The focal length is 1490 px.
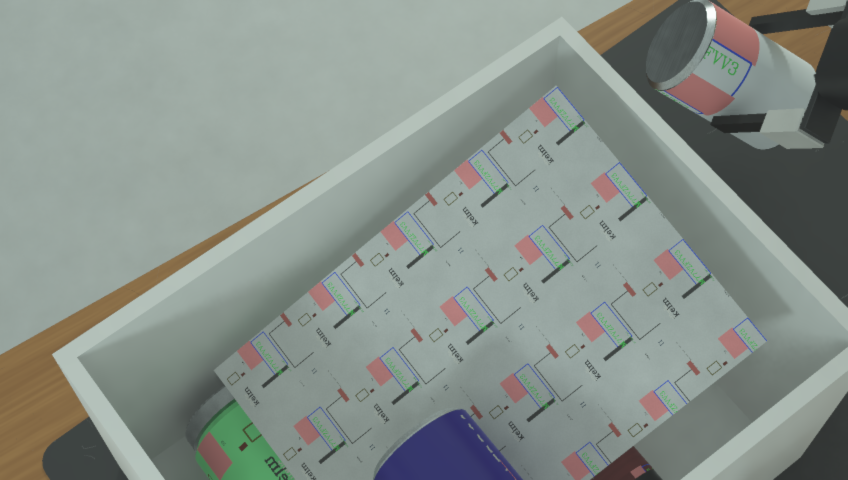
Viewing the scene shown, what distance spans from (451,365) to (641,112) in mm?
206

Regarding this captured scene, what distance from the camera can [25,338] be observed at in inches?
80.17

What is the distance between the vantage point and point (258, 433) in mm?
1013

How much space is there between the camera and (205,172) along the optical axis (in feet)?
7.055

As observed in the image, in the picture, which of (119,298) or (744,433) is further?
(119,298)

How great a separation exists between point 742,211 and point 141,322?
0.381 metres

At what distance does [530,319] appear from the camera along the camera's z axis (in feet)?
3.152

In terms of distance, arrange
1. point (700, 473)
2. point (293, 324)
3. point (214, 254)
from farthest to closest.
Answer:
point (293, 324) > point (214, 254) > point (700, 473)

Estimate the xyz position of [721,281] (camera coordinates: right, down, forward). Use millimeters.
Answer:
(201, 28, 1010)

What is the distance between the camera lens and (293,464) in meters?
0.989

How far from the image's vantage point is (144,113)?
2195mm

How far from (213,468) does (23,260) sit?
45.21 inches

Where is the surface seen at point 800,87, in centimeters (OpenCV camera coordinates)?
(27.5, -11.1, 109.0)

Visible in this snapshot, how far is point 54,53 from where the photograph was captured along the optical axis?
7.354 feet

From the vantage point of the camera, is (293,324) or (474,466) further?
(293,324)

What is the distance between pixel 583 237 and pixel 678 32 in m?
0.217

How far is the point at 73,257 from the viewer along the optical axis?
6.859 feet

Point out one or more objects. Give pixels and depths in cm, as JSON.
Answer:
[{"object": "can", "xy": [725, 67], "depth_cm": 106.2}]
